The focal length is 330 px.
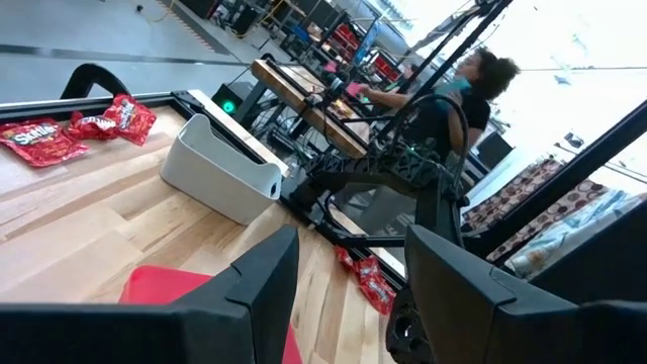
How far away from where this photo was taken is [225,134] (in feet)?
2.554

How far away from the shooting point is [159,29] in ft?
11.606

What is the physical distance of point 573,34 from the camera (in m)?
3.817

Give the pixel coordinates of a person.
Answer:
(475,86)

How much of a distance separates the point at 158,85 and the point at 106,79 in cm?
237.7

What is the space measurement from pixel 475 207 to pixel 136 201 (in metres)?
4.094

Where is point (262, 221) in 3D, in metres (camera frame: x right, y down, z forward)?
(-0.123, 0.072, 0.640)

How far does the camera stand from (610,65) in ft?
12.063

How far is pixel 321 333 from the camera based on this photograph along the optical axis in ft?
1.711

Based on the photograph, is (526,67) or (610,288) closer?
(610,288)

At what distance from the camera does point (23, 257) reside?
318mm

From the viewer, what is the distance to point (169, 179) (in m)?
0.534

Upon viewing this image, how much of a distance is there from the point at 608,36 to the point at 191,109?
15.354ft

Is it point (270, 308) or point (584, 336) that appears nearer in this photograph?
point (584, 336)

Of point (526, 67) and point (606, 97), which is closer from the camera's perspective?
point (606, 97)

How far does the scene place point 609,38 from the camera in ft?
11.747

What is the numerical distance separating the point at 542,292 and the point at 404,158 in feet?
1.282

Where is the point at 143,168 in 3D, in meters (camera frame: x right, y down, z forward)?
(-0.293, -0.027, 0.523)
